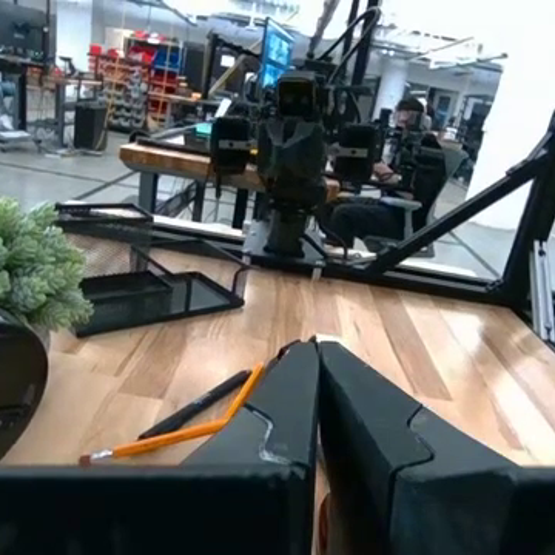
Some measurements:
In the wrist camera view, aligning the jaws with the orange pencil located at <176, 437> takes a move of 8.3 cm left and 16.3 cm down.
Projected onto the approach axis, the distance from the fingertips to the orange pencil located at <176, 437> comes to 19.1 cm.
